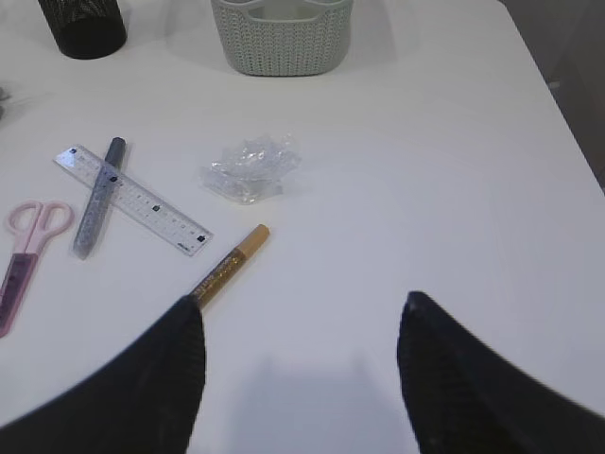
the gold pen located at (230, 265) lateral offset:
52 millimeters left
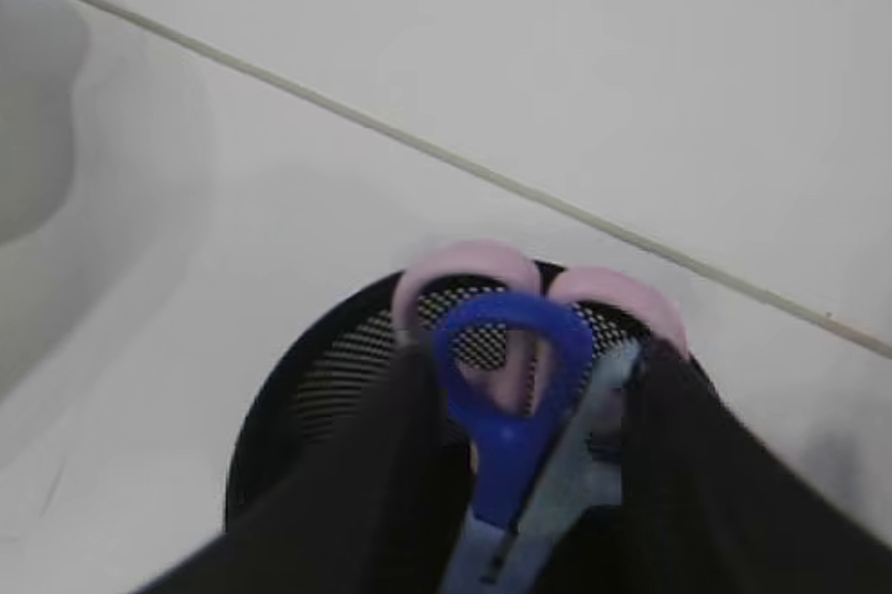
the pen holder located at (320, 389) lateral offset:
36 millimeters left
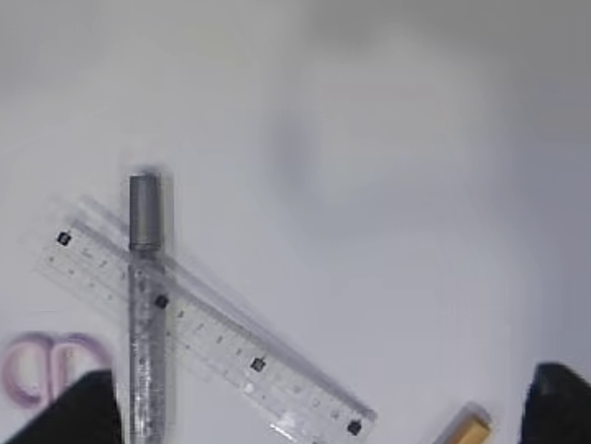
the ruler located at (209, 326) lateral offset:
44 millimeters left
